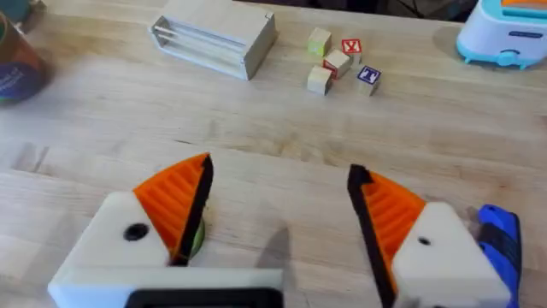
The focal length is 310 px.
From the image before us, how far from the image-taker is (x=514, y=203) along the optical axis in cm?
41.3

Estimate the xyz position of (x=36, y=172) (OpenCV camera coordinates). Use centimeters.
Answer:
(-36.4, 3.5, 47.2)

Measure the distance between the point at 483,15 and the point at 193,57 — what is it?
45.0cm

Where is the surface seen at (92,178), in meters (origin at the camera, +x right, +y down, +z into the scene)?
(-0.273, 0.043, 0.462)

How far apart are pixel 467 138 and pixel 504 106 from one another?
3.42 inches

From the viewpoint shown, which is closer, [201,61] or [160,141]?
[160,141]

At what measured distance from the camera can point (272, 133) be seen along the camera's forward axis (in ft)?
1.57

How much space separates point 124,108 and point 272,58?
0.26 m

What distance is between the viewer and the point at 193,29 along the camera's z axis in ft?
1.74

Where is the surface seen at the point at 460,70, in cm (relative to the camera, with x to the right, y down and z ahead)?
(29.9, -12.9, 50.9)

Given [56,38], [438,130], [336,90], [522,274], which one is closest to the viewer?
[522,274]

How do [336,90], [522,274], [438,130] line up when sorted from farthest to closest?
[336,90] → [438,130] → [522,274]

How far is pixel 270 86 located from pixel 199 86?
120 mm

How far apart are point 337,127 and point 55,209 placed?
0.42 meters

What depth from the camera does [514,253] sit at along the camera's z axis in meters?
0.35

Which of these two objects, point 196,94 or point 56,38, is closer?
point 196,94

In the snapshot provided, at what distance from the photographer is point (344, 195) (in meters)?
0.43

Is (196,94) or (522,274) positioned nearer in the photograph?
(522,274)

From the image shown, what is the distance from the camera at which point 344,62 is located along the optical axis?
49.2cm

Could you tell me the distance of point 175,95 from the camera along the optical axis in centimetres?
52.0

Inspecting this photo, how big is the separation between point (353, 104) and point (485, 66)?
232 mm

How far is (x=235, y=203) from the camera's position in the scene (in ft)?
1.42

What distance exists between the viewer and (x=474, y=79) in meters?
0.50
